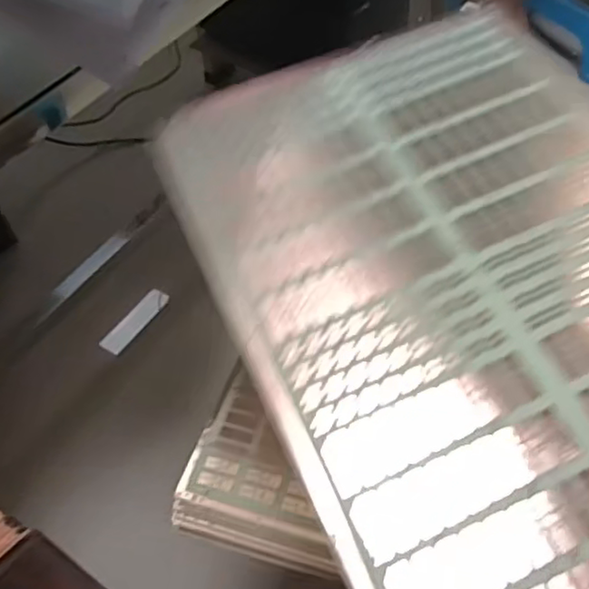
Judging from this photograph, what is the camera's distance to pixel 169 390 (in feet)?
3.943

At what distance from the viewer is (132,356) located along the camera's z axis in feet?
3.844

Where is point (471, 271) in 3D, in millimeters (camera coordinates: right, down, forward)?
(94, -12, 338)

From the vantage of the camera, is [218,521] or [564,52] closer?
[218,521]

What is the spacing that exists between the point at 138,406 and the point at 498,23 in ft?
3.115

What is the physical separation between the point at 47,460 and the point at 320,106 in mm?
916

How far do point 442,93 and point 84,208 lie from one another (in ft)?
4.005

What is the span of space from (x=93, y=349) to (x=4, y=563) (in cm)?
65.3

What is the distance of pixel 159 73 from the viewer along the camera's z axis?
4.542 feet

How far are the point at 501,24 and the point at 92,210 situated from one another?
1.231m

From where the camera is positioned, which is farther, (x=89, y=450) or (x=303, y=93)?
(x=89, y=450)

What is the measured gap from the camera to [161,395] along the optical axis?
119.6 cm

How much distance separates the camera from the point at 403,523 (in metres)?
0.283

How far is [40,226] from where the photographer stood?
140.4cm

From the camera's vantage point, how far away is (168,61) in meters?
1.391

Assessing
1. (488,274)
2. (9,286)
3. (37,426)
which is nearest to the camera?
(488,274)

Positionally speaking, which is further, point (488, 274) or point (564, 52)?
point (564, 52)

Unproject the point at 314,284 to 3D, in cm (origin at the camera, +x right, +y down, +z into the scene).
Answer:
(1.1, -0.5, 33.5)

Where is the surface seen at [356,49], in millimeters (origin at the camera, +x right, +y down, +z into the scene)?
(41, -164, 424)

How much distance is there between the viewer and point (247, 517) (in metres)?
0.427

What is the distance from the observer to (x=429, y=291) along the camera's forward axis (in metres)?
0.333

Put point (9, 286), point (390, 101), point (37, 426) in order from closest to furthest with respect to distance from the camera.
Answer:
point (390, 101) → point (37, 426) → point (9, 286)

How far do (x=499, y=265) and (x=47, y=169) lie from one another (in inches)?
43.68
